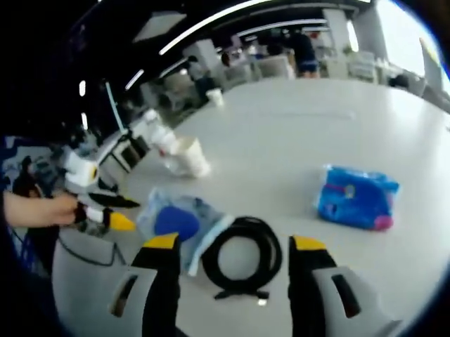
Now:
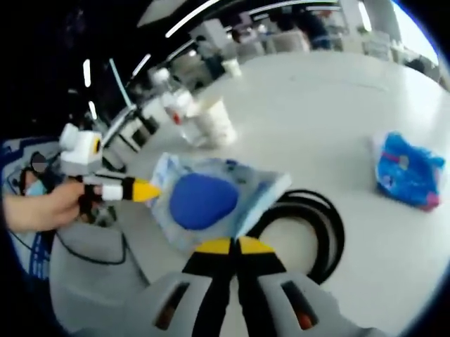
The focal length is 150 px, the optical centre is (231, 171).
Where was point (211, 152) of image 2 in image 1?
[189, 182]
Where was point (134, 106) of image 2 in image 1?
[126, 130]
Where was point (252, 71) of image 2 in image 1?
[234, 102]
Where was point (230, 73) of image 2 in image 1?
[214, 102]
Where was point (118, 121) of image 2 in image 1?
[111, 143]
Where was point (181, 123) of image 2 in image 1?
[165, 157]
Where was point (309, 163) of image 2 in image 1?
[262, 195]
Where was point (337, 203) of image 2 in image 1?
[280, 227]
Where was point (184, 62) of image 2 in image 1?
[175, 80]
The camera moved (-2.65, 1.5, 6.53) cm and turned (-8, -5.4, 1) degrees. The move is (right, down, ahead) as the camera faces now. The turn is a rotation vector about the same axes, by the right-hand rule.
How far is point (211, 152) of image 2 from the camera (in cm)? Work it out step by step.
Match in image 1: (189, 182)
Lens distortion: small
Corrected for the turn = (189, 182) rotated by (8, 5.4, -1) degrees = (204, 162)
Disparity in y = 162 - 152 = 10 px
Pixels from centre = 162 - 171 = -9 px
Depth = (focal length · move down - pixels from centre · move ahead) / disparity = (150 · 1.5 - (-9) · 6.53) / 10 = (225 - (-58.77)) / 10 = 283.77 / 10 = 28.4 cm
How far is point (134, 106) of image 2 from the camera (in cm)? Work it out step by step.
Match in image 1: (126, 130)
Lens distortion: too large to triangulate
Depth by eye ≈ 44.9 cm
